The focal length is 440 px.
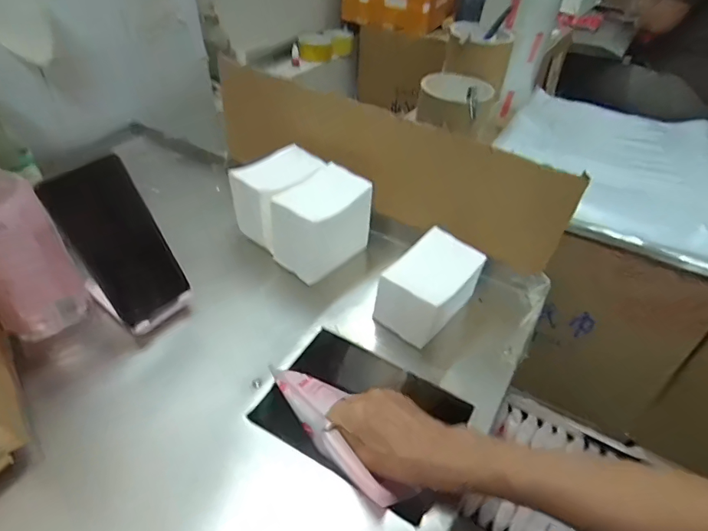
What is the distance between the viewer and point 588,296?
0.599 m

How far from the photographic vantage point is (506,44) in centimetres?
62.5

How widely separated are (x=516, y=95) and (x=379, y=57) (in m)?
0.582

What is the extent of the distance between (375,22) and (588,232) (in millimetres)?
889

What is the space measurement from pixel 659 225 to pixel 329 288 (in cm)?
40.1

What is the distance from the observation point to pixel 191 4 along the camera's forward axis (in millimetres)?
758

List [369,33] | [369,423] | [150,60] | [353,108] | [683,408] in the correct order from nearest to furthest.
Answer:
[369,423]
[353,108]
[683,408]
[150,60]
[369,33]

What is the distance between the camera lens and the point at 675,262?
1.673ft

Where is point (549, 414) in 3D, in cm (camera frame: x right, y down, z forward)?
(21.4, 16.4, 48.4)

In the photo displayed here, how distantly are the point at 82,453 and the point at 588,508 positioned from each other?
536 mm

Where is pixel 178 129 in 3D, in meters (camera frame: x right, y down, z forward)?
(-0.321, -0.249, 0.804)

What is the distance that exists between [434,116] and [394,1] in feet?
2.216

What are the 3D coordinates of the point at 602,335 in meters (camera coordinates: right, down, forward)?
(0.353, 0.099, 0.627)

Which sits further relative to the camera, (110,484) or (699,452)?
(699,452)

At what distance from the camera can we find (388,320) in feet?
1.515

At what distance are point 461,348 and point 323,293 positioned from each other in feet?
0.592

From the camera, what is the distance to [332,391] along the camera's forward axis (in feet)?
1.399

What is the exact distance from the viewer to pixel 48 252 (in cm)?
41.6

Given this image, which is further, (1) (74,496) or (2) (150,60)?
(2) (150,60)

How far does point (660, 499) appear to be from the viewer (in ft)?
0.981

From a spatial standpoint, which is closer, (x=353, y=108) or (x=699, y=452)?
(x=353, y=108)

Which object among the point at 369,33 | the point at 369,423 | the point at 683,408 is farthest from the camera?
the point at 369,33

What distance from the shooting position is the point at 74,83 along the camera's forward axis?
66.2 cm
